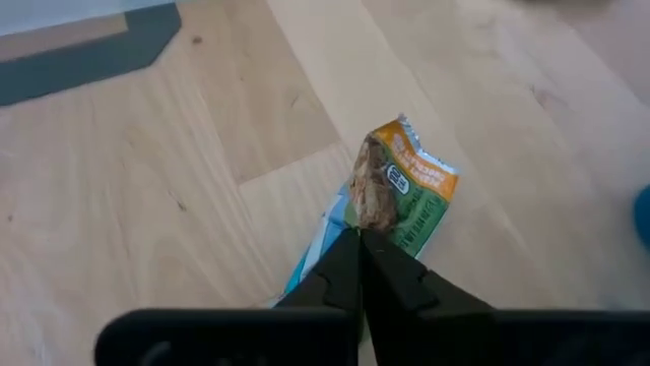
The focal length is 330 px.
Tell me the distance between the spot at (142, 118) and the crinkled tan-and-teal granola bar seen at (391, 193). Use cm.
~11.5 cm.
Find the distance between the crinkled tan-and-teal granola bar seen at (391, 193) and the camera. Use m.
~0.112 m.
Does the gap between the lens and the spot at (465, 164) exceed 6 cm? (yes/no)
Yes.
